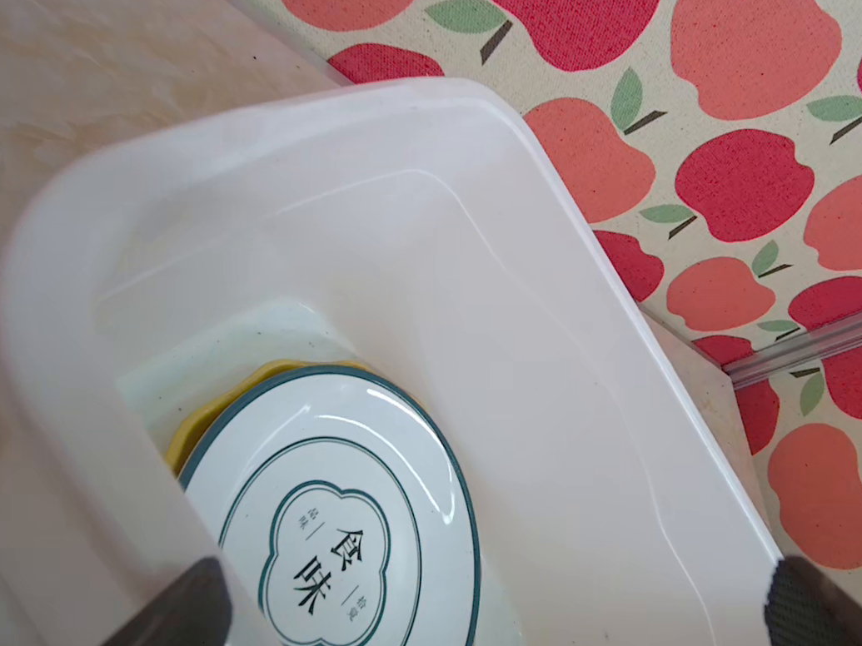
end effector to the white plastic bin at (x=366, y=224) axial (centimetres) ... 20.5
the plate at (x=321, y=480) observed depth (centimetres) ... 28.1
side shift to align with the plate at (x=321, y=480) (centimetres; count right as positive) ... -9.1
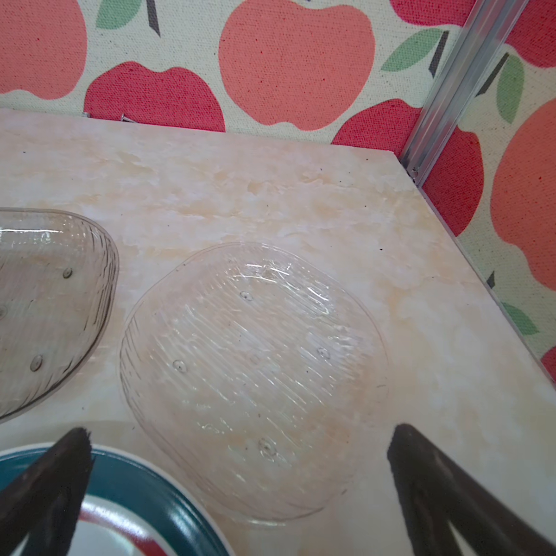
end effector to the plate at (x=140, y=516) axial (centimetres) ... 1.2
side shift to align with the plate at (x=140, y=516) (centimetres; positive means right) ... -4.1
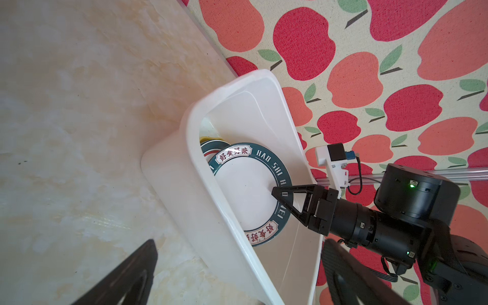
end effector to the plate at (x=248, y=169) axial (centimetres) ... 20.5
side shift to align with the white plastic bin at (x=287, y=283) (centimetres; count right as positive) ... 7.9
